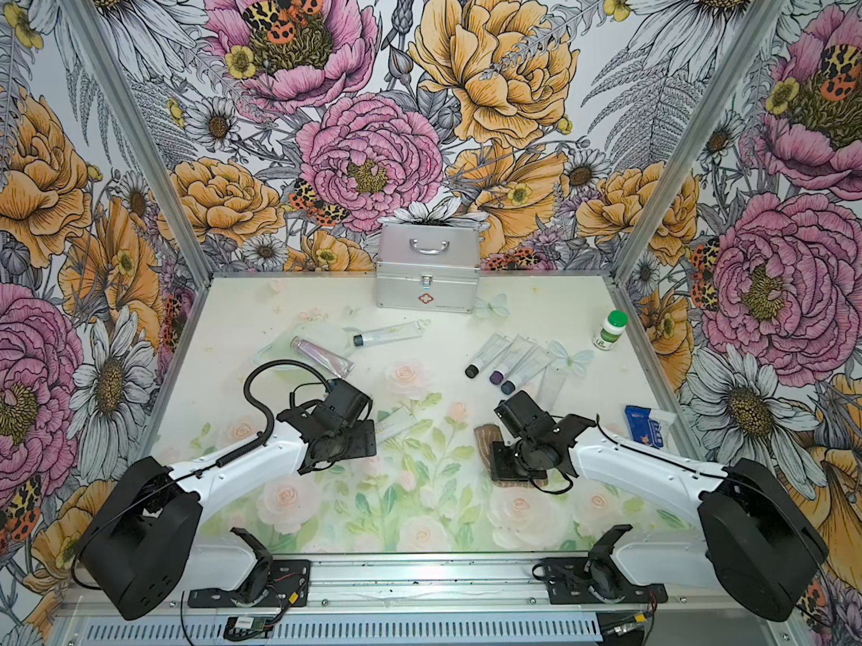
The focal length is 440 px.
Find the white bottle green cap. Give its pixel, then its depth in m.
(613, 328), 1.017 m
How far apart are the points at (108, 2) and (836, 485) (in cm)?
143.8
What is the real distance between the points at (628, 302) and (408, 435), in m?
0.763
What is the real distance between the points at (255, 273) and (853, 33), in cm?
128.1
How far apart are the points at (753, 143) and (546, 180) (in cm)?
38.6
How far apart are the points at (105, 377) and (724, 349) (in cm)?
123.6
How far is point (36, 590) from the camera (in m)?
0.683
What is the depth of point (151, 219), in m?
1.021
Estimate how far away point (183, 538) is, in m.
0.431
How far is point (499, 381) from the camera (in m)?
0.999
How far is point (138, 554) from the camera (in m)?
0.421
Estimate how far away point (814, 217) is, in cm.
69.8
